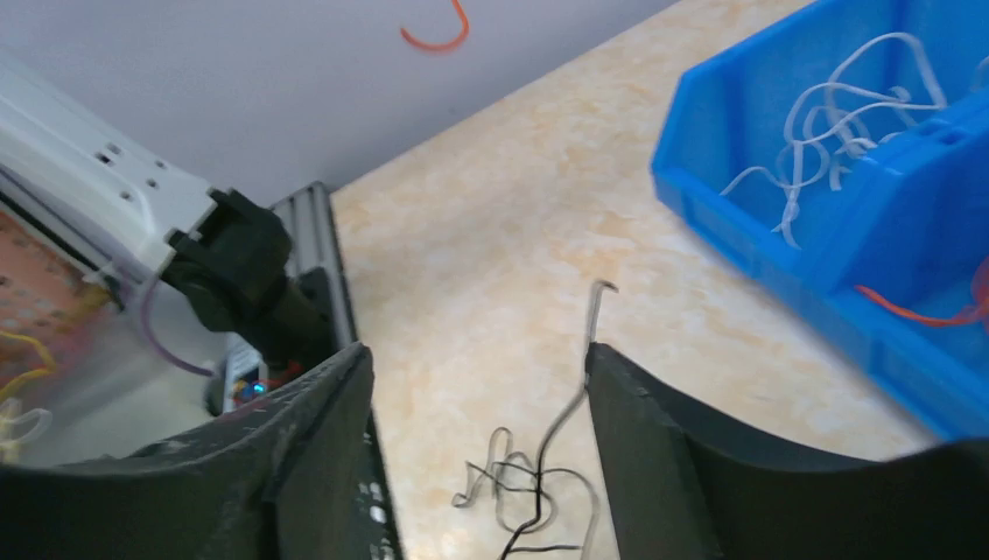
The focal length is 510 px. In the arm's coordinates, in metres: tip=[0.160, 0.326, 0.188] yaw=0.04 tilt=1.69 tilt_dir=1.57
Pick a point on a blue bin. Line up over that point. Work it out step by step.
Blue bin: pixel (891, 233)
Where the gripper would land: (604, 558)
Error right in the image ≈ 0.173 m
Error up in the image ≈ 0.095 m
Image right, in the arm's axes = (cos(yaw), sin(yaw)) = (cos(0.04), sin(0.04)) = (0.999, 0.040)
Image up, in the arm's axes = (-sin(yaw), cos(yaw)) = (-0.040, 0.999)
Move = error right × image right + error up × image up = 0.173 × (0.999, 0.040) + 0.095 × (-0.040, 0.999) = (0.169, 0.102) m
New position = tip + move = (0.160, 0.326) + (0.169, 0.102) = (0.329, 0.428) m
Length of the move = √(0.169² + 0.102²) = 0.197 m
Lined up to begin with (within 0.02 m)? 0.197 ≥ 0.02, so no
